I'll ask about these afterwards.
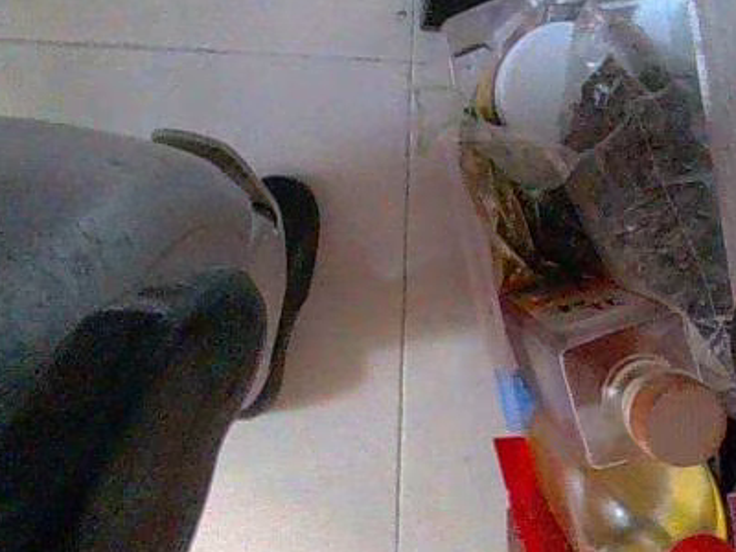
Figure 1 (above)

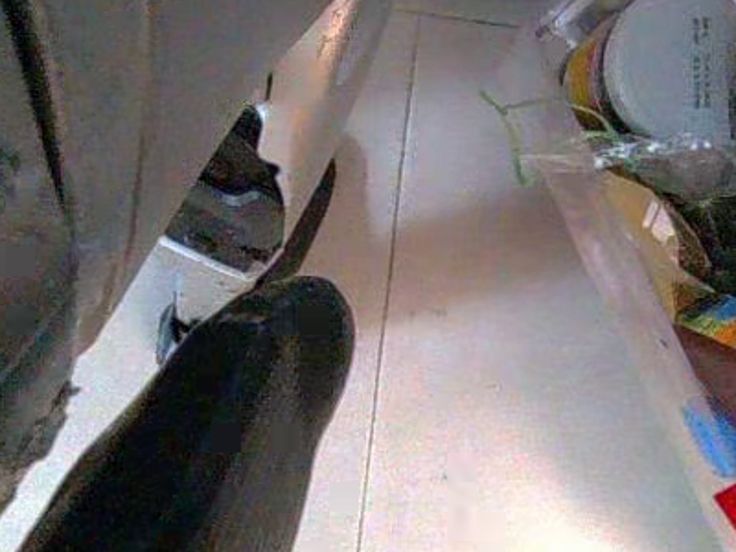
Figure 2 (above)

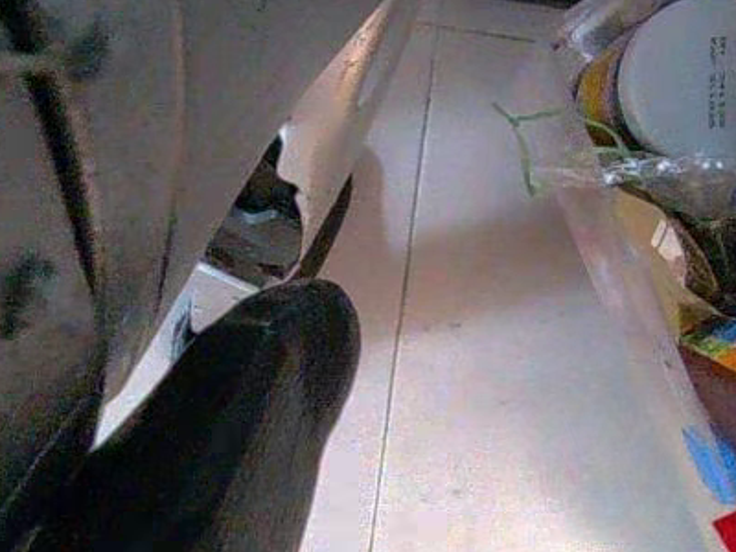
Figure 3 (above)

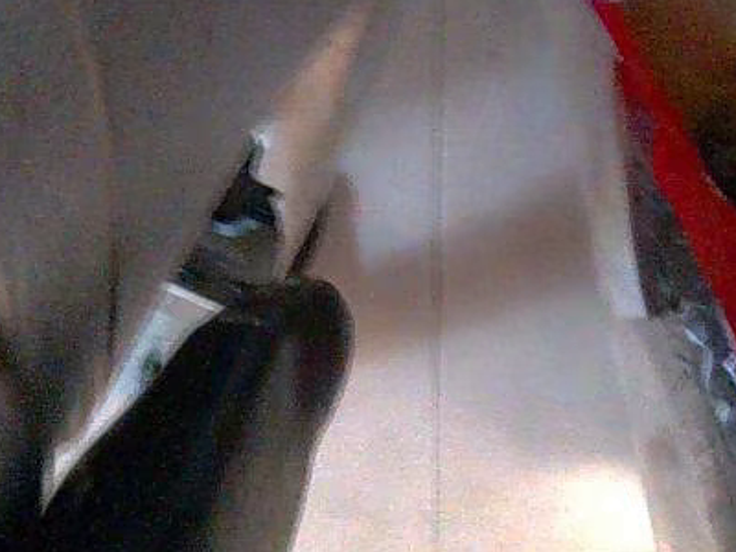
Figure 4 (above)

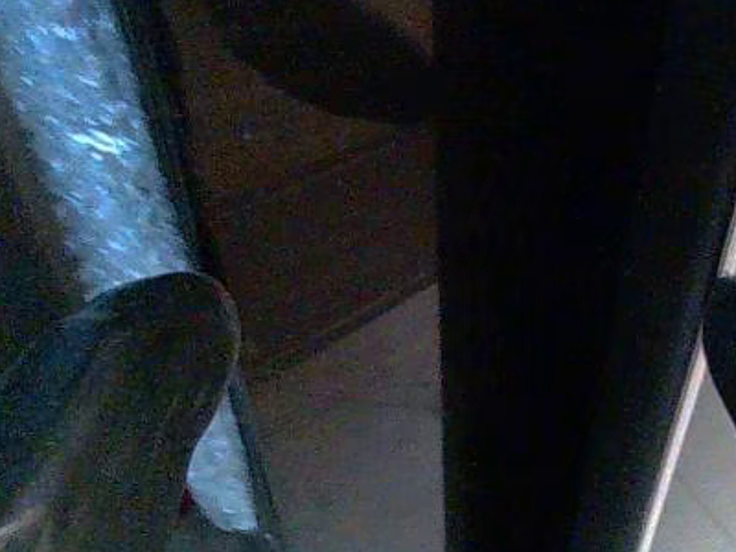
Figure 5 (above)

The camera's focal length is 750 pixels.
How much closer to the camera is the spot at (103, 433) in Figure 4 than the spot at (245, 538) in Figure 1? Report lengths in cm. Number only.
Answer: 57.8
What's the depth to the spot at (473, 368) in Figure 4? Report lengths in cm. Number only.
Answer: 55.8
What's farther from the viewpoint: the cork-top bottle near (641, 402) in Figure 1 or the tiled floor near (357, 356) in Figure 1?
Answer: tiled floor
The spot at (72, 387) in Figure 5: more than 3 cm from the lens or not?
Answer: yes
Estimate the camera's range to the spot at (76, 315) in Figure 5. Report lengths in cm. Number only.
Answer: 8.2
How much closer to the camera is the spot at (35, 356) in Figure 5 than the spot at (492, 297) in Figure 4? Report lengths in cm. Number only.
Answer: 48.4
